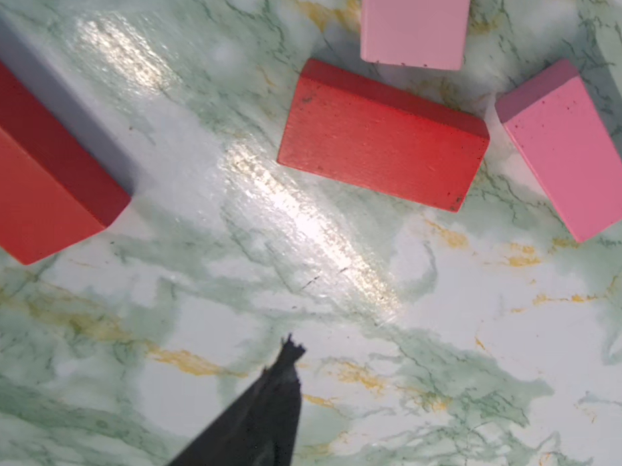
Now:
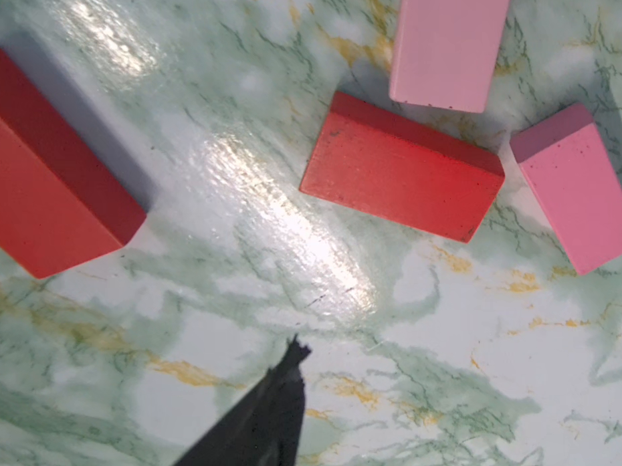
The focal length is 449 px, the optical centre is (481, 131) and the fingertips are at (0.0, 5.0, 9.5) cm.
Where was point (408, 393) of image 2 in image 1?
[414, 377]
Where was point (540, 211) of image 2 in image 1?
[533, 178]
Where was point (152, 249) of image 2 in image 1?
[141, 234]
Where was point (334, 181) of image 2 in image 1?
[312, 150]
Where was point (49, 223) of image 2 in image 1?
[31, 207]
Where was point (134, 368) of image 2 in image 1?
[135, 359]
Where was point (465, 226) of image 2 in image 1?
[452, 194]
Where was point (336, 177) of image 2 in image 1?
[313, 146]
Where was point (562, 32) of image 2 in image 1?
out of view
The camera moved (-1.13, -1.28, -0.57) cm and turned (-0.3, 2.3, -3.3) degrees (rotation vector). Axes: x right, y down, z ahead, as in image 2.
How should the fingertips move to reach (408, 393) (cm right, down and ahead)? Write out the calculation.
In image 1: (414, 377)
Lens distortion: small
Without the rotation = (414, 377) rotated by (0.3, -2.3, 3.3) degrees = (382, 371)
Disparity in x = 382 - 408 = -26 px
Pixels from centre = 382 - 481 = -99 px
Depth = (focal length · move right - pixels from centre · move ahead) / disparity = (449 · (-1.13) - (-99) · (-0.57)) / (-26) = (-507.37 - 56.43) / (-26) = -563.8 / (-26) = 21.7 cm
Right of the camera ≈ -3.5 cm
Down from the camera ≈ 11.9 cm
Offset = (right, down, depth) - fingertips = (-3.5, 11.9, 21.7) - (0.0, 5.0, 9.5) = (-3.5, 6.9, 12.2) cm
Between the fingers? no
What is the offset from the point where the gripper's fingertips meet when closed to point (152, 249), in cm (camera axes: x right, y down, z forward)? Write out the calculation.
In image 1: (141, 234)
Lens distortion: small
Without the rotation = (141, 234) rotated by (0.3, -2.3, 3.3) degrees = (107, 214)
Disparity in x = 107 - 152 = -45 px
Pixels from centre = 107 - 481 = -374 px
Depth = (focal length · move right - pixels from centre · move ahead) / disparity = (449 · (-1.13) - (-374) · (-0.57)) / (-45) = (-507.37 - 213.18) / (-45) = -720.55 / (-45) = 16.0 cm
Right of the camera ≈ -11.8 cm
Down from the camera ≈ 3.9 cm
Offset = (right, down, depth) - fingertips = (-11.8, 3.9, 16.0) - (0.0, 5.0, 9.5) = (-11.8, -1.1, 6.5) cm
Between the fingers? no
